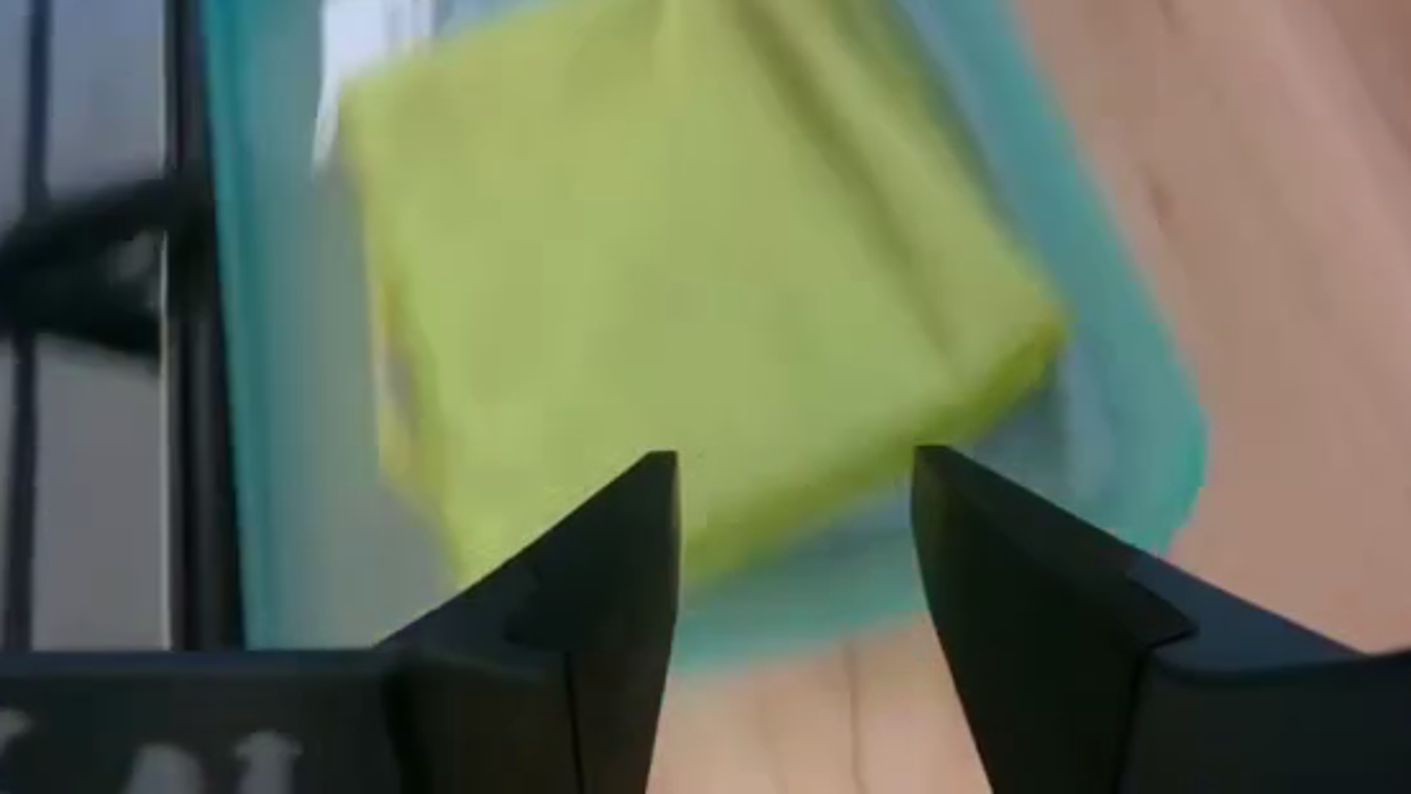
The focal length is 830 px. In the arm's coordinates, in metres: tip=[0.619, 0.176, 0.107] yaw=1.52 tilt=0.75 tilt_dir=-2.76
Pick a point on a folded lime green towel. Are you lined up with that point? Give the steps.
Folded lime green towel: at (685, 293)
Where the gripper would land if lowered straight down: (904, 540)
Offset right in the picture ≈ -0.043 m
Offset up in the picture ≈ 0.056 m
Picture right, in the arm's axes = (cos(yaw), sin(yaw)) = (cos(1.52), sin(1.52)) = (0.051, 0.999)
Picture up, in the arm's axes = (-sin(yaw), cos(yaw)) = (-0.999, 0.051)
Move = offset right · picture right + offset up · picture up = -0.043 · (0.051, 0.999) + 0.056 · (-0.999, 0.051) = (-0.058, -0.040) m
Goal = tip + move = (0.619, 0.176) + (-0.058, -0.040) = (0.561, 0.136) m
Length of the move = √((-0.058)² + (-0.040)²) = 0.070 m
Lined up (within 0.02 m)? 0.070 ≥ 0.02, so no
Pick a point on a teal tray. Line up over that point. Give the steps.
Teal tray: at (1117, 334)
Where the gripper would land if lowered straight down: (904, 540)
Offset right in the picture ≈ 0.051 m
Offset up in the picture ≈ 0.044 m
Picture right, in the arm's axes = (cos(yaw), sin(yaw)) = (cos(1.52), sin(1.52)) = (0.051, 0.999)
Picture up, in the arm's axes = (-sin(yaw), cos(yaw)) = (-0.999, 0.051)
Move = offset right · picture right + offset up · picture up = 0.051 · (0.051, 0.999) + 0.044 · (-0.999, 0.051) = (-0.041, 0.053) m
Goal = tip + move = (0.619, 0.176) + (-0.041, 0.053) = (0.578, 0.229) m
Length of the move = √((-0.041)² + 0.053²) = 0.067 m
Already lined up (within 0.02 m)? 0.067 ≥ 0.02, so no
